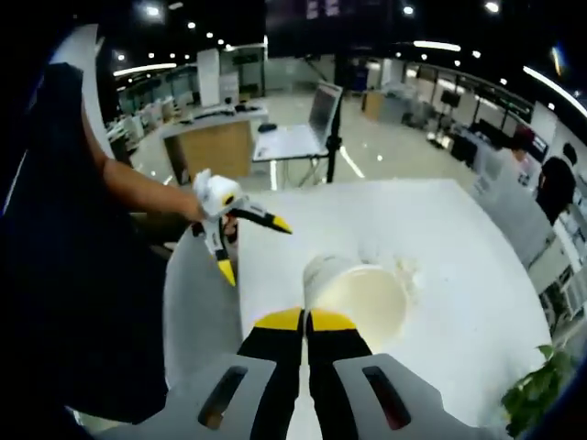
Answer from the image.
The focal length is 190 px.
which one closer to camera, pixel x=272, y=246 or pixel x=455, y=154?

Should be pixel x=272, y=246.

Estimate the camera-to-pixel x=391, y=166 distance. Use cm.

Roughly 266.1cm.

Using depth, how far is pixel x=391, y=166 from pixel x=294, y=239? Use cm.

They're about 266.0cm apart.

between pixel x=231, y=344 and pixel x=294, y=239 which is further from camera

Pixel x=294, y=239 is more distant.

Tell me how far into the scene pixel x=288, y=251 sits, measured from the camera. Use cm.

Approximately 54.0cm.

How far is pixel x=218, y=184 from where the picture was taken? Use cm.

That's 29.9cm.

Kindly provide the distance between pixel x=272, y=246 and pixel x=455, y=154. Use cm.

About 484.4cm apart.

